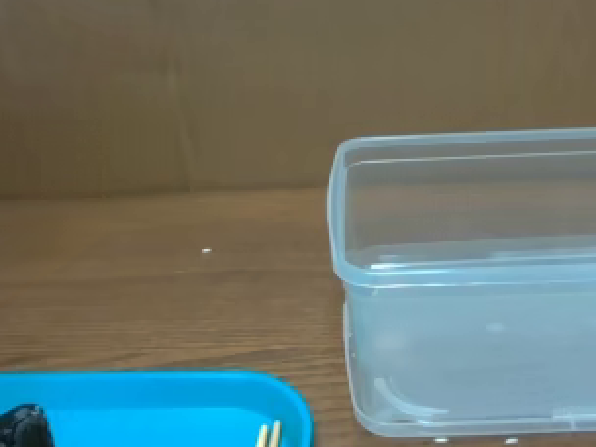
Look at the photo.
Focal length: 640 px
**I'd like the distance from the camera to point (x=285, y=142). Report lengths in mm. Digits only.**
622

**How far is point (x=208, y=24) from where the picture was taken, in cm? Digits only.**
57.2

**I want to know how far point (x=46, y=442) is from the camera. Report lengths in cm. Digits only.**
9.8

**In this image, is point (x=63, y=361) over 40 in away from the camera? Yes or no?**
No.

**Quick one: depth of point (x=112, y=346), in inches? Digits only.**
17.1

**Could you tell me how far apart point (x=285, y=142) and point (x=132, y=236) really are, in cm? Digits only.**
16.7

